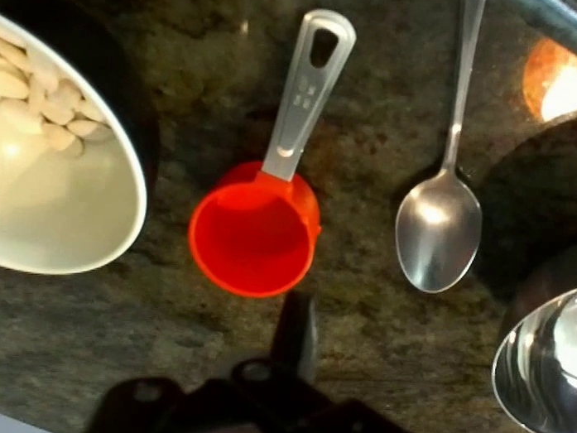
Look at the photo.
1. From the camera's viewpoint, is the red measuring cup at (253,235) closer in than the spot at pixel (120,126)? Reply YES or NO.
NO
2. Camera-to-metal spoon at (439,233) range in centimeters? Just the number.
27.7
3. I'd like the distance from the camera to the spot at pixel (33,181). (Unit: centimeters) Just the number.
27.4
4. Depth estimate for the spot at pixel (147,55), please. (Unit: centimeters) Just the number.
26.0
